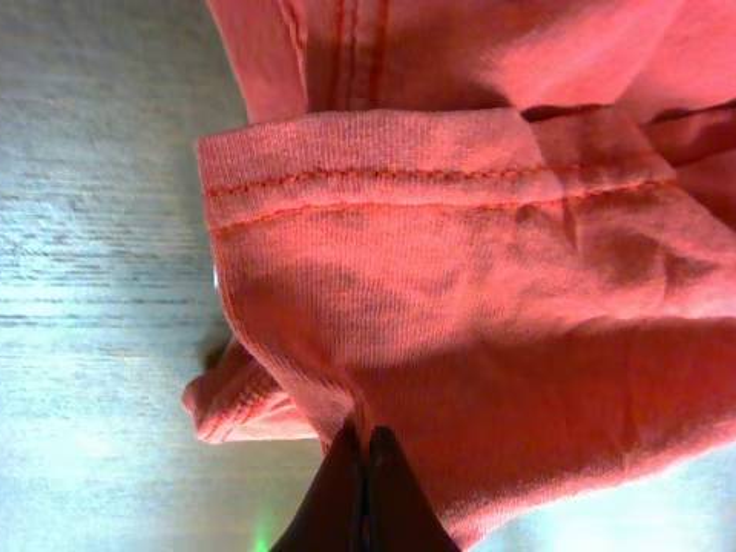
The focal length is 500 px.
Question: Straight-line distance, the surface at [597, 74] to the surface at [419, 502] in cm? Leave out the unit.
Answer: 10.9

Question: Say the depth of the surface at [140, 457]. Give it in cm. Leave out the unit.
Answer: 23.1

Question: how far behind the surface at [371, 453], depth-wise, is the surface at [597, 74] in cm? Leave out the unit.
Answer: 4.1

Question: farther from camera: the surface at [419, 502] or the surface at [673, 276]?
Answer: surface at [673, 276]

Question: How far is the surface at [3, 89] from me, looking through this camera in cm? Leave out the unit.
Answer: 11.7

